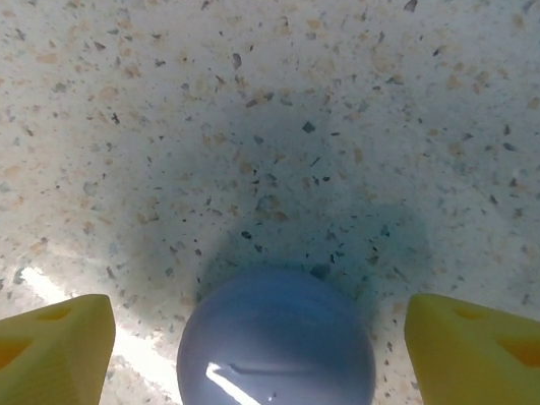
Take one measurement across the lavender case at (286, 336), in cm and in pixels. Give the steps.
Physical size ≈ 4.4 cm
Edge pixels: (182, 336), (366, 336)
Size in the image = 366 − 182 = 184 px
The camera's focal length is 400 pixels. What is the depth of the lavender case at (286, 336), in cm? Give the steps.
Depth = focal length × physical size / size in the image = 400 × 4.4 / 184 = 9.6 cm
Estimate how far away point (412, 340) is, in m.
0.090
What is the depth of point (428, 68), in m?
0.102
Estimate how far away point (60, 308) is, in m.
0.081
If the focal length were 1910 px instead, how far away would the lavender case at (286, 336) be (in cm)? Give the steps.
Depth = focal length × physical size / size in the image = 1910 × 4.4 / 184 = 45.7 cm
